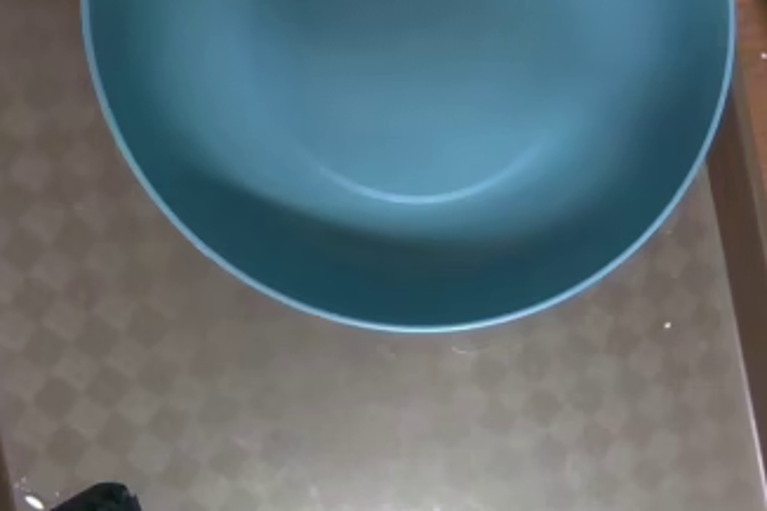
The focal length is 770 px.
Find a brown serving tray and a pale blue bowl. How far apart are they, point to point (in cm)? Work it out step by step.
Brown serving tray: at (504, 498), depth ≈ 28.8 cm
Pale blue bowl: at (410, 27), depth ≈ 28.2 cm
Offset across the image ≈ 17.9 cm
Depth offset = 28.8 - 28.2 = 0.6 cm
Total distance = sqrt(offset across the image^2 + depth offset^2) = sqrt(17.9^2 + 0.6^2) = 17.9 cm
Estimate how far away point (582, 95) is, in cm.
28.8
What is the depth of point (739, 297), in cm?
29.8
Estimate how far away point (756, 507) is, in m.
0.302
